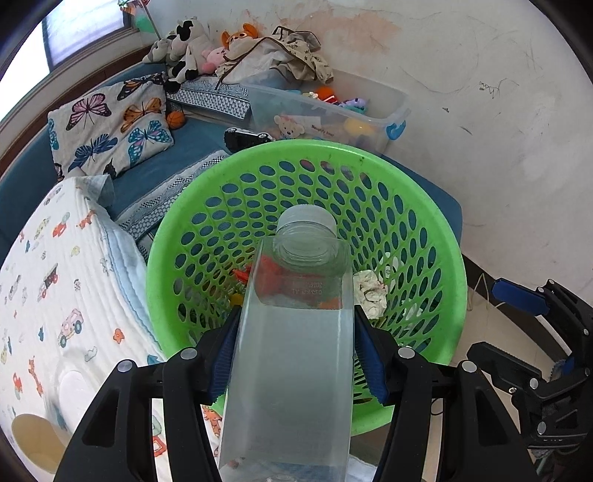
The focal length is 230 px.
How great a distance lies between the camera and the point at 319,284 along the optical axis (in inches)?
4.23

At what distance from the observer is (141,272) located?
16.7cm

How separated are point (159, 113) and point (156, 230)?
62.5cm

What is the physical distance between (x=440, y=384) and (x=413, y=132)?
77.4 cm

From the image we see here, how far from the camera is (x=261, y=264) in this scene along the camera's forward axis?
0.115 m

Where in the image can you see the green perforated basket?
[436,238]

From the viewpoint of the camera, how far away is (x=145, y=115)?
2.242 ft

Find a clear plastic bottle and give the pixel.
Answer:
(292, 355)

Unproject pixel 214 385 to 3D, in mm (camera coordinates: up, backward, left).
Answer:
(-47, -68, 29)

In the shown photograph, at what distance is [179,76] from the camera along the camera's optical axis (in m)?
0.692

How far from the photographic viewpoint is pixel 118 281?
0.512ft

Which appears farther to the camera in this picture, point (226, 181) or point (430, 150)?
point (430, 150)

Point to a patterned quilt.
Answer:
(55,280)

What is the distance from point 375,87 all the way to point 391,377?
0.785 m

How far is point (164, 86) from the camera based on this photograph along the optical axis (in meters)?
0.718

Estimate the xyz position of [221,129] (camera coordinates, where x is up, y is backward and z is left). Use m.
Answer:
(0.498, -0.793, 0.299)

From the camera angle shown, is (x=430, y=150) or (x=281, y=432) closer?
(x=281, y=432)

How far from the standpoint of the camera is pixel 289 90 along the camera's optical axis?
63.3 cm

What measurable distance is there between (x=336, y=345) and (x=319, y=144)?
210 mm

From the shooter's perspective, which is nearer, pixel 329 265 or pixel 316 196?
pixel 329 265
